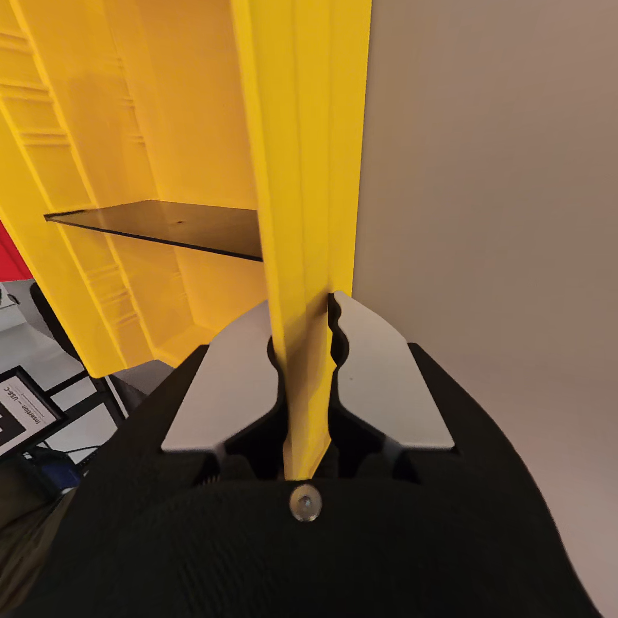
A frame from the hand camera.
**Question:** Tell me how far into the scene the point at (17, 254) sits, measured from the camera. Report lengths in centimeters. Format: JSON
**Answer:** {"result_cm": 38.2}

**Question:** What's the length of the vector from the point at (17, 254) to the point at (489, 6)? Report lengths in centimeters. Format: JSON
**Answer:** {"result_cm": 54.9}

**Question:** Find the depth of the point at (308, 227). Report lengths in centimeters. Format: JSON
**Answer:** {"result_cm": 10.6}

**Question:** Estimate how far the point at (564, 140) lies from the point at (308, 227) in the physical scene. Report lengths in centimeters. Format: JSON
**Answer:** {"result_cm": 10.6}

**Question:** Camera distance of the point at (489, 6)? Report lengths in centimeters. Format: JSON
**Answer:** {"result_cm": 10.3}

